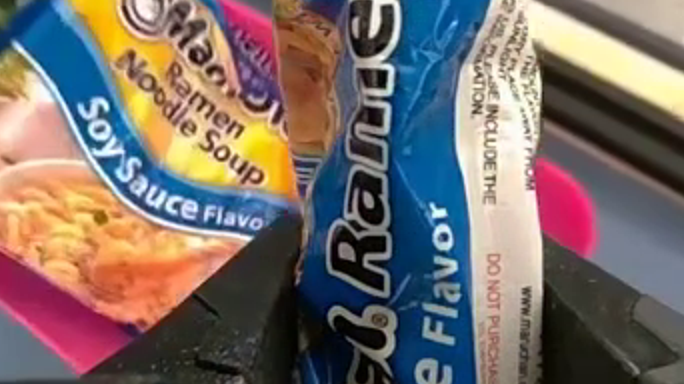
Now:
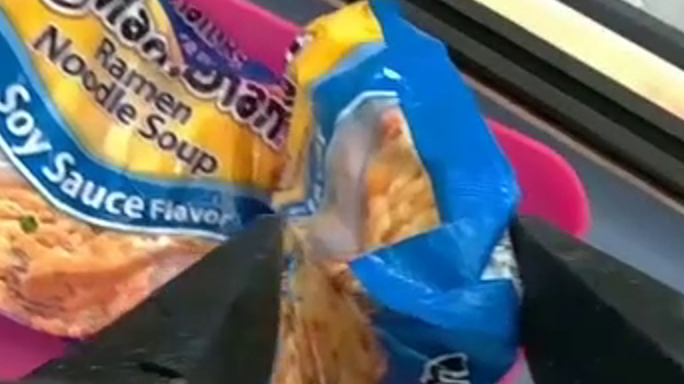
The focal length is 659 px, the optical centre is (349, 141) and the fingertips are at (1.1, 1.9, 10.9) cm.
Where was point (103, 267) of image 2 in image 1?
[159, 260]
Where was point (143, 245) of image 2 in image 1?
[194, 244]
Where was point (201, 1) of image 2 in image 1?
[257, 33]
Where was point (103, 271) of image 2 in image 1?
[159, 264]
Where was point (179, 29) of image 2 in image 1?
[237, 57]
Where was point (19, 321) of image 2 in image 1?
[85, 303]
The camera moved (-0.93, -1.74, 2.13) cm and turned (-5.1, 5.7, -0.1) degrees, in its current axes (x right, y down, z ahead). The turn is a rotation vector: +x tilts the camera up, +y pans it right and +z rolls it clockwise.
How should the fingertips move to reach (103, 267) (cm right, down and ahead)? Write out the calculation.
In image 1: (159, 260)
Lens distortion: small
Without the rotation = (159, 260) rotated by (5.1, -5.7, 0.1) degrees = (88, 203)
Disparity in y = 203 − 267 = -64 px
Pixels from centre = 203 − 141 = 62 px
Depth = (focal length × move down − pixels from centre × move ahead) / disparity = (659 × (-1.74) − 62 × 2.13) / (-64) = (-1146.66 − 132.06) / (-64) = -1278.72 / (-64) = 20.0 cm
Right of the camera = (x − centre x) × depth / focal length = (103 − 349) × 20.0 / 659 = -7.5 cm
Down from the camera = (y − centre y) × depth / focal length = (267 − 141) × 20.0 / 659 = 3.8 cm
Offset = (right, down, depth) − fingertips = (-7.5, 3.8, 20.0) − (1.1, 1.9, 10.9) = (-8.6, 1.9, 9.1) cm
Is that point where the fingertips would close? no
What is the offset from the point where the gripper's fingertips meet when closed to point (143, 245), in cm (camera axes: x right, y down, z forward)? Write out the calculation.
In image 1: (194, 244)
Lens distortion: small
Without the rotation = (194, 244) rotated by (5.1, -5.7, 0.1) degrees = (125, 186)
Disparity in y = 186 − 245 = -59 px
Pixels from centre = 186 − 141 = 45 px
Depth = (focal length × move down − pixels from centre × move ahead) / disparity = (659 × (-1.74) − 45 × 2.13) / (-59) = (-1146.66 − 95.85) / (-59) = -1242.51 / (-59) = 21.1 cm
Right of the camera = (x − centre x) × depth / focal length = (143 − 349) × 21.1 / 659 = -6.6 cm
Down from the camera = (y − centre y) × depth / focal length = (245 − 141) × 21.1 / 659 = 3.3 cm
Offset = (right, down, depth) − fingertips = (-6.6, 3.3, 21.1) − (1.1, 1.9, 10.9) = (-7.7, 1.4, 10.2) cm
Is that point where the fingertips would close? no
